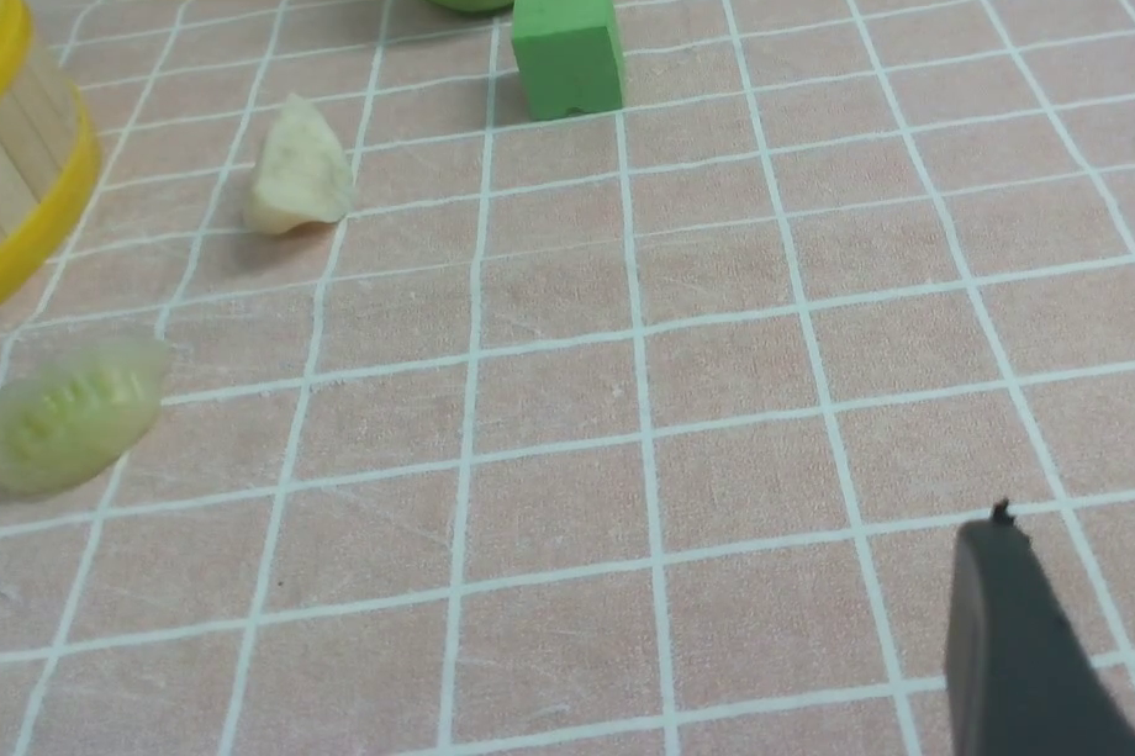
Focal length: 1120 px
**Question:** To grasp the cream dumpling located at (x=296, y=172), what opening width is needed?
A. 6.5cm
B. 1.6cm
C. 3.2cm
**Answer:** C

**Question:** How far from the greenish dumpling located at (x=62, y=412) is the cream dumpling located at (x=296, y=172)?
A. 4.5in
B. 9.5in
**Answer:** A

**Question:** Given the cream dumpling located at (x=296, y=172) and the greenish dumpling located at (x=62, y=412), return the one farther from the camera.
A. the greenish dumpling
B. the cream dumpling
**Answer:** B

